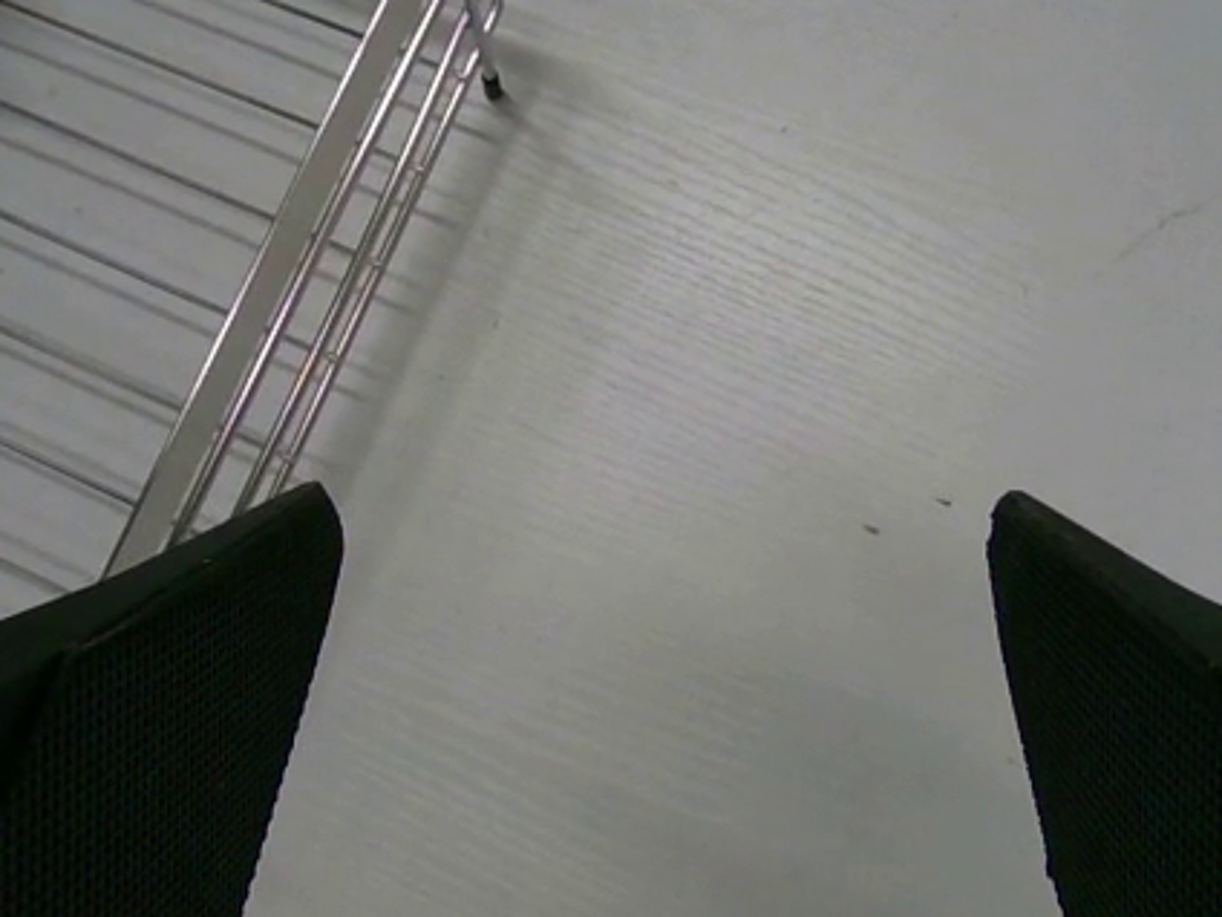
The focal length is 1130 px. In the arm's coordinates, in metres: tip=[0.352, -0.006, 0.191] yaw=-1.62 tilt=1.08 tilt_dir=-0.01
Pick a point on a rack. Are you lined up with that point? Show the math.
Rack: at (128, 99)
Spot straight below the gripper: (734, 567)
Gap right in the image ≈ -0.197 m
Gap up in the image ≈ 0.150 m
Image right, in the arm's axes = (cos(yaw), sin(yaw)) = (cos(-1.62), sin(-1.62)) = (-0.049, -0.999)
Image up, in the arm's axes = (-sin(yaw), cos(yaw)) = (0.999, -0.049)
Move = gap right · image right + gap up · image up = -0.197 · (-0.049, -0.999) + 0.150 · (0.999, -0.049) = (0.160, 0.189) m
New position = tip + move = (0.352, -0.006) + (0.160, 0.189) = (0.512, 0.183) m
Length of the move = √(0.160² + 0.189²) = 0.248 m
Lined up (within 0.02 m)? 0.248 ≥ 0.02, so no
